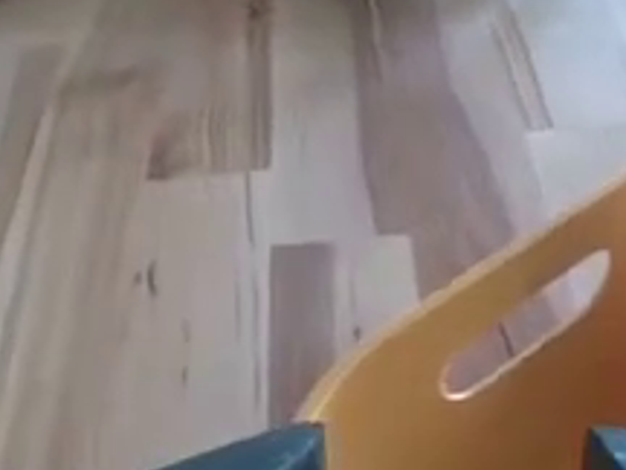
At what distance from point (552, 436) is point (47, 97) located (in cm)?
25.3

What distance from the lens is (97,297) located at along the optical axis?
0.290 m

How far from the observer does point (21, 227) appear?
12.54 inches

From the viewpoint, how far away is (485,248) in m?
0.289

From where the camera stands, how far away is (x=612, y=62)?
0.358 metres

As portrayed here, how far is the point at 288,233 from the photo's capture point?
0.993ft

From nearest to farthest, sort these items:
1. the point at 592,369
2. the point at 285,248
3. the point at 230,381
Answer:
the point at 592,369
the point at 230,381
the point at 285,248

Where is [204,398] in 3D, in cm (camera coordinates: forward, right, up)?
(25.6, -2.9, -4.5)

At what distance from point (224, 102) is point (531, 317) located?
0.155m

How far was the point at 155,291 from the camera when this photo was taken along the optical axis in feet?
0.950

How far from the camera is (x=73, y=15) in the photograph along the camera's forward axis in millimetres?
424

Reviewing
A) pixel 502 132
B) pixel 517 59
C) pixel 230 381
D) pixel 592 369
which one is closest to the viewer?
pixel 592 369

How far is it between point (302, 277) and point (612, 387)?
0.359 ft

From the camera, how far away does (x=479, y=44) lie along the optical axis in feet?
1.232

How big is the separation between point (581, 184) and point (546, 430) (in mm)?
129

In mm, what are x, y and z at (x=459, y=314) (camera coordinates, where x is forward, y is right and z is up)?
(169, 27, -15)

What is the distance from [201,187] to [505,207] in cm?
10.3

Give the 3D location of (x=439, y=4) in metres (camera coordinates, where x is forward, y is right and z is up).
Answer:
(0.401, 0.054, 0.097)

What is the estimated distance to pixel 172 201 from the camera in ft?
1.054

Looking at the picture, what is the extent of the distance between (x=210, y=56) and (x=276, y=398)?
0.179 m

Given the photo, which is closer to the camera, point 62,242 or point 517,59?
point 62,242

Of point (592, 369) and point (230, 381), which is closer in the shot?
point (592, 369)

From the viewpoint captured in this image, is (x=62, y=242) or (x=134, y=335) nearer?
(x=134, y=335)
